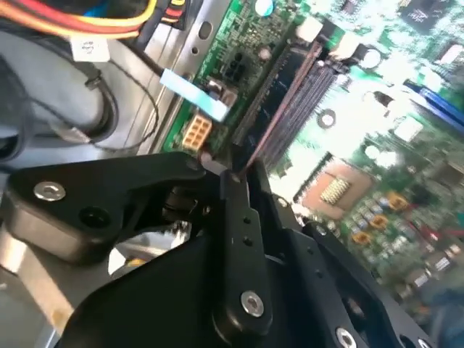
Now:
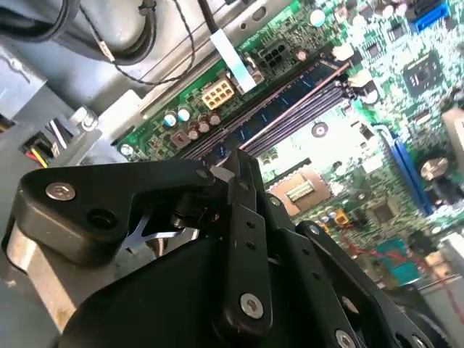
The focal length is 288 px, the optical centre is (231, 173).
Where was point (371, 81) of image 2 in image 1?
[360, 45]
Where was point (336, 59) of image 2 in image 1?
[304, 41]
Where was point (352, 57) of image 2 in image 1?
[323, 30]
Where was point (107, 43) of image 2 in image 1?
[79, 126]
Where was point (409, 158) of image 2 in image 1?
[450, 105]
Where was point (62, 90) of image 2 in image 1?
hidden
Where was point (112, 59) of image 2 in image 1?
[88, 140]
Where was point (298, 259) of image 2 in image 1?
on the gripper
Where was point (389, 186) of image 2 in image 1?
[442, 145]
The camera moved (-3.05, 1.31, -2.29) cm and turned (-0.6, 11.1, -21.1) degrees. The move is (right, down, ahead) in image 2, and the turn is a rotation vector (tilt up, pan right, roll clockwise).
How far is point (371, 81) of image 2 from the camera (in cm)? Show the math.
Match in image 1: (360, 45)
Lens distortion: small
Without the rotation = (360, 45) rotated by (0.6, -11.1, 21.1) degrees = (333, 93)
Parallax in x = 333 − 371 = -38 px
Pixels from centre = 333 − 231 = 102 px
Depth = (focal length × move right − pixels from centre × move ahead) / parallax = (288 × (-3.05) − 102 × (-2.29)) / (-38) = (-878.4 − (-233.58)) / (-38) = -644.82 / (-38) = 17.0 cm
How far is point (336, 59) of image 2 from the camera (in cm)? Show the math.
Match in image 1: (304, 41)
Lens distortion: small
Without the rotation = (304, 41) rotated by (0.6, -11.1, 21.1) degrees = (289, 67)
Parallax in x = 289 − 336 = -47 px
Pixels from centre = 289 − 231 = 58 px
Depth = (focal length × move right − pixels from centre × move ahead) / parallax = (288 × (-3.05) − 58 × (-2.29)) / (-47) = (-878.4 − (-132.82)) / (-47) = -745.58 / (-47) = 15.9 cm
